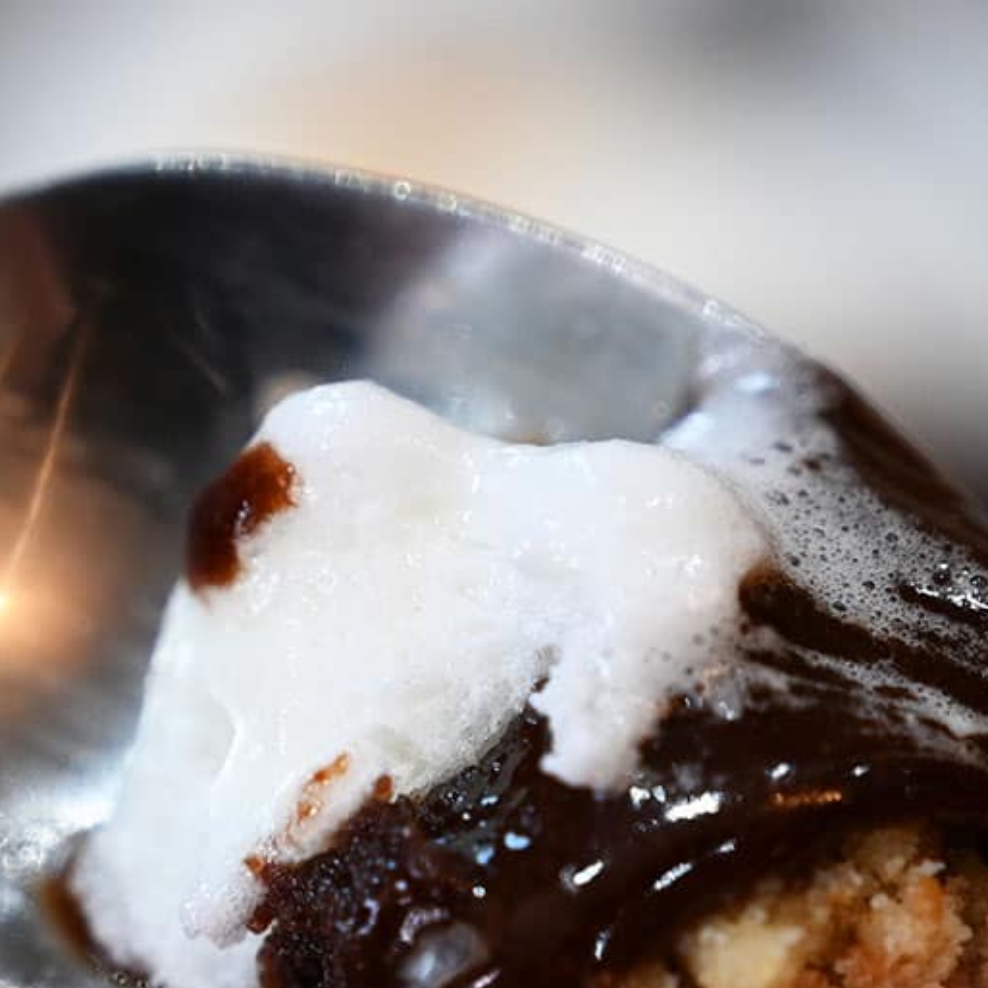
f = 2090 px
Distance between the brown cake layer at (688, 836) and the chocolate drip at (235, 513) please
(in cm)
1.9 cm
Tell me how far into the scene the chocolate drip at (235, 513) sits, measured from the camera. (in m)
0.064 m
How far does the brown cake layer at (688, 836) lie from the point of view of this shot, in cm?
5.5 cm
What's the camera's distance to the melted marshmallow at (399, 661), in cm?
6.1 cm
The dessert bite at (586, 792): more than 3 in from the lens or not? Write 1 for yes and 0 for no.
0
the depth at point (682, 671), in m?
0.057 m
